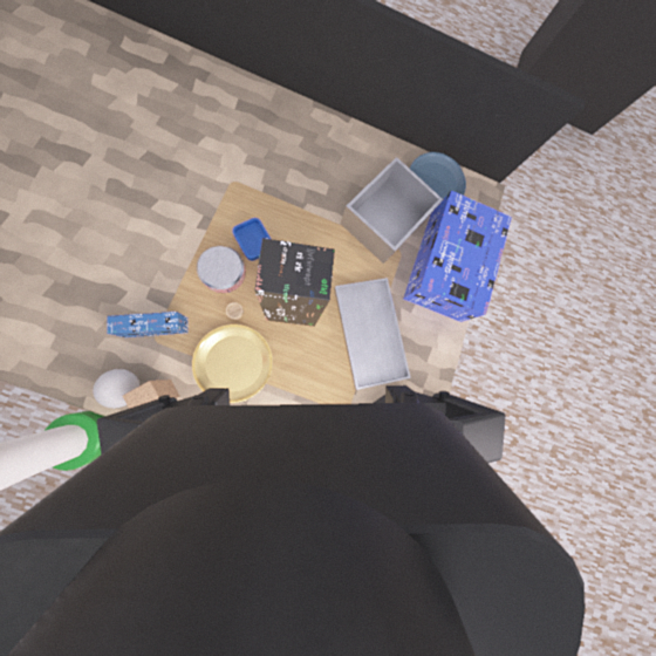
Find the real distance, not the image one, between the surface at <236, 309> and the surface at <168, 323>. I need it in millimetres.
120
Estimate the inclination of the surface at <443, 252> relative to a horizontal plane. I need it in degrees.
0
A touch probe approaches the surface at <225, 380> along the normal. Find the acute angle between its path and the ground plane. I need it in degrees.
90
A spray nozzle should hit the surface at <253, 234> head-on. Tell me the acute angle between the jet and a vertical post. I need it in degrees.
0
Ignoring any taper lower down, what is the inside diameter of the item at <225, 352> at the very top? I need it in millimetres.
140
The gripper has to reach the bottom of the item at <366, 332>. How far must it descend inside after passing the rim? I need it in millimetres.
15
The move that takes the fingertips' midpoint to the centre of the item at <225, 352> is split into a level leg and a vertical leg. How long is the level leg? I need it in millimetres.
114
